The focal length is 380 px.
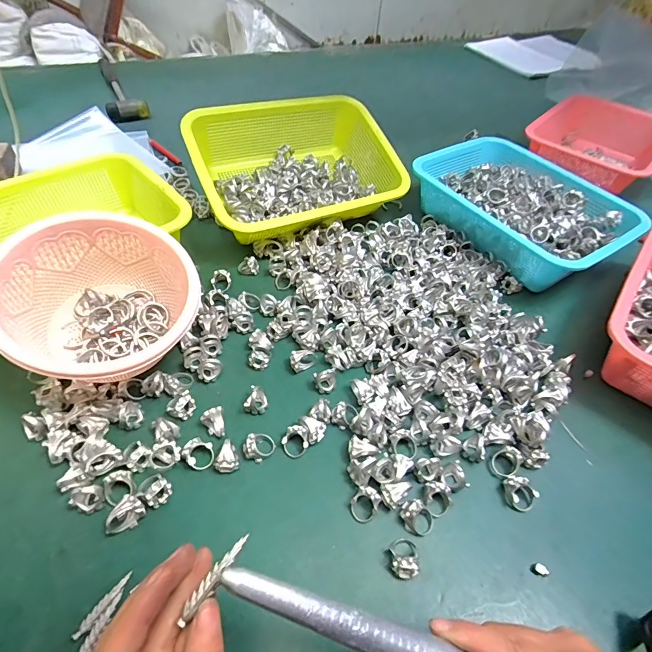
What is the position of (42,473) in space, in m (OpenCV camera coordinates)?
(-0.231, 0.120, 0.310)

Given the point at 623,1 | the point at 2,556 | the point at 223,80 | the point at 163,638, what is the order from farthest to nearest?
1. the point at 623,1
2. the point at 223,80
3. the point at 2,556
4. the point at 163,638

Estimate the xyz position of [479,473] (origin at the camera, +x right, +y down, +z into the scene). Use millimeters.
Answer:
(134, 128, 333)

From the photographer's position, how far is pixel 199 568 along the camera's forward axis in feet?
0.567

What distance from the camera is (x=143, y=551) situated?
0.925 feet

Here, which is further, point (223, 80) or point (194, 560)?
point (223, 80)

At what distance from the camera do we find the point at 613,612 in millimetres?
272

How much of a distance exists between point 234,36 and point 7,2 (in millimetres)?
757

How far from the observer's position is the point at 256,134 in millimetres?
580

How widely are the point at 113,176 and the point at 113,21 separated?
1.287 m

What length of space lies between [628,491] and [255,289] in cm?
41.8

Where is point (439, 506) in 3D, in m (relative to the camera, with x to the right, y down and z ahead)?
(0.093, 0.148, 0.313)

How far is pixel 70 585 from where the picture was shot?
0.265 meters

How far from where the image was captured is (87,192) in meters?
0.519

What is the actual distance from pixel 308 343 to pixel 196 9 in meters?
1.905

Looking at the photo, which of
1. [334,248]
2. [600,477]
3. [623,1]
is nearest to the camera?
[600,477]

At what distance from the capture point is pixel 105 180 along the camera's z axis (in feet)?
1.689

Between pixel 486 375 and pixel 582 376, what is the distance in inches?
4.14

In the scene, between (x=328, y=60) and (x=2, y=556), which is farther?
(x=328, y=60)

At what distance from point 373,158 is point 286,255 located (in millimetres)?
209

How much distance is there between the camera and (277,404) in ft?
1.193

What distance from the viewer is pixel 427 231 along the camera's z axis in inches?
20.89

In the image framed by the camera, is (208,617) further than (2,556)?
No
